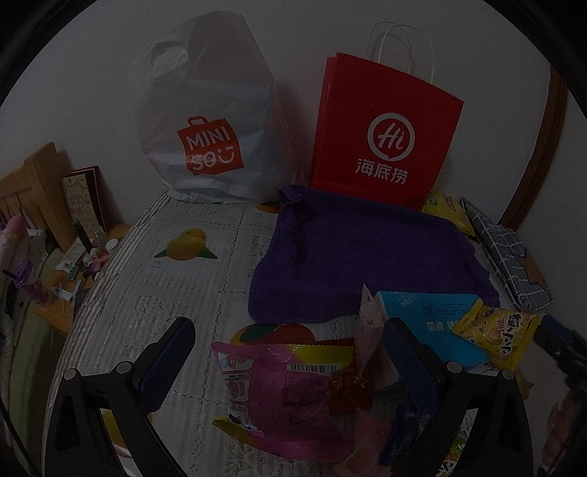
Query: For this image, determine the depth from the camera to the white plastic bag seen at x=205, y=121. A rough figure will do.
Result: 10 inches, roughly.
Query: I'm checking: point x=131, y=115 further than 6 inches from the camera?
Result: yep
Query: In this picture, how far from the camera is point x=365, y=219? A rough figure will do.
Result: 15 inches from the camera.
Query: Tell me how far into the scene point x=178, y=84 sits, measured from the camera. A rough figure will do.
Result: Roughly 7 inches.
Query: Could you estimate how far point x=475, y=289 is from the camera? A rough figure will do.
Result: Roughly 11 inches.
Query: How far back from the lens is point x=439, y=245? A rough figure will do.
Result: 14 inches or so.
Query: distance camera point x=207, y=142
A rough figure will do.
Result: Roughly 11 inches from the viewpoint.
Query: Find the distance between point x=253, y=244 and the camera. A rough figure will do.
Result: About 12 inches from the camera.
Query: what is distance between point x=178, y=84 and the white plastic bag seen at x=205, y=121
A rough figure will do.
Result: 3 inches or so.
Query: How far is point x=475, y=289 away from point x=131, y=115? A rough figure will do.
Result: Around 30 inches.
